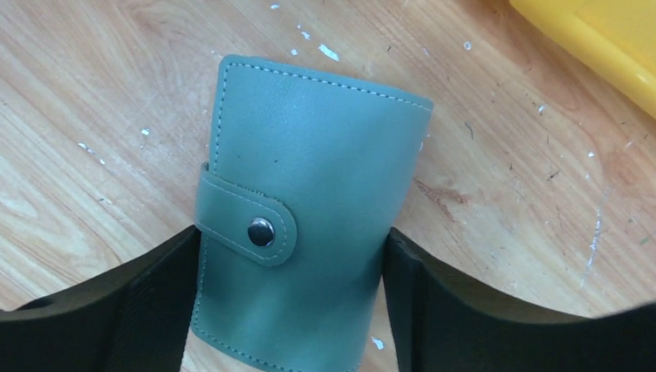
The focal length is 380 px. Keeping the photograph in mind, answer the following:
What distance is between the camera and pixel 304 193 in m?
0.114

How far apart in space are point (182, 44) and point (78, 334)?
111mm

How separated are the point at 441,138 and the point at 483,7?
5.1 centimetres

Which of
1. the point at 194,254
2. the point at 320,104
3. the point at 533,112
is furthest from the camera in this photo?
the point at 533,112

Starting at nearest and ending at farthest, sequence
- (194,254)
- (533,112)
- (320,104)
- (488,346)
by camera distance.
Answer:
1. (488,346)
2. (320,104)
3. (194,254)
4. (533,112)

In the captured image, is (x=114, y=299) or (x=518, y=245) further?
(x=518, y=245)

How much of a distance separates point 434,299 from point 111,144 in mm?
132

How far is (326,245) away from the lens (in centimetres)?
11.9

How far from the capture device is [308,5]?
141 millimetres

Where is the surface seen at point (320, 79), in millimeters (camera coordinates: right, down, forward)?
(-2, -31, 110)

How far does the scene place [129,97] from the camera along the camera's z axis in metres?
0.142

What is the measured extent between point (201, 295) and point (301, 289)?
0.124 feet

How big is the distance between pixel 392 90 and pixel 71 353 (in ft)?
0.332

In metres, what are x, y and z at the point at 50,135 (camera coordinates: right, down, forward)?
(-0.110, -0.020, 0.142)

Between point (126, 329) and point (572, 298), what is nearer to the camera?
point (126, 329)

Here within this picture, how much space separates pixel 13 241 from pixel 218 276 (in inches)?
3.81

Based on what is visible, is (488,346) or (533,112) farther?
(533,112)

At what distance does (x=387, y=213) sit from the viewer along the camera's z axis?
0.129 meters

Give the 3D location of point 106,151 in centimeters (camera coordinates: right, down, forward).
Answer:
(-8.8, -1.4, 14.5)

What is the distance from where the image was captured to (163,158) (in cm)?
14.7

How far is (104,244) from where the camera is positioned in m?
0.151

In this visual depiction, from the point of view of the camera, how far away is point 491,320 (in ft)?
0.204

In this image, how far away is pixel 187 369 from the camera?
0.163 meters
